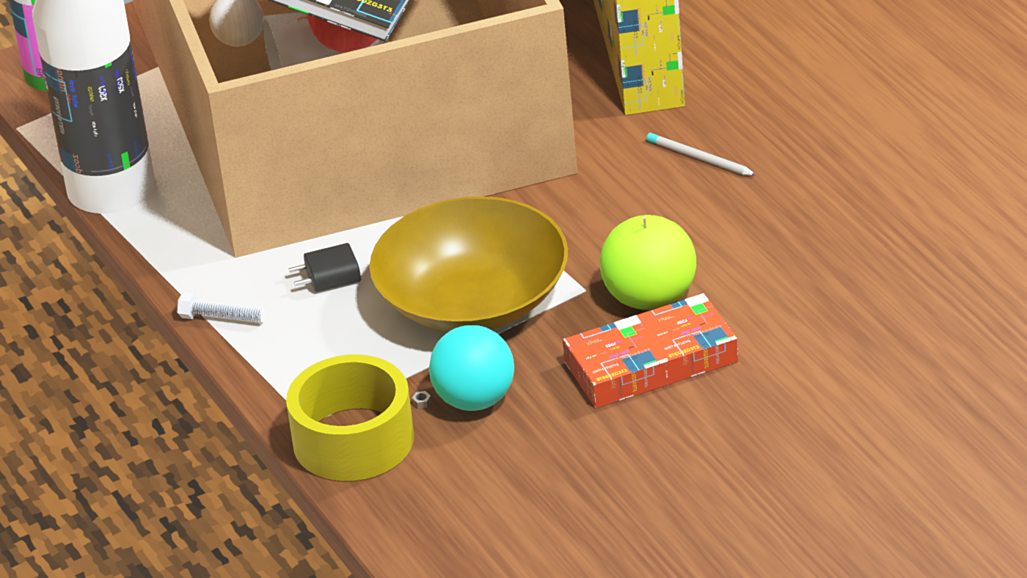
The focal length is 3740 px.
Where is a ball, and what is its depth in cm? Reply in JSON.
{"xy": [471, 367], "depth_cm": 290.1}
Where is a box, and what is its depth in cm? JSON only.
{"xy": [650, 350], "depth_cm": 294.5}
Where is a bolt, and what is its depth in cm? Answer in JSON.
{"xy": [218, 309], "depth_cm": 304.7}
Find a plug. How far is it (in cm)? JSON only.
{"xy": [329, 268], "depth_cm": 306.6}
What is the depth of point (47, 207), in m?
4.416
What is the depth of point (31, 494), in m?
4.022
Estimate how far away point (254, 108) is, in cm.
303.4
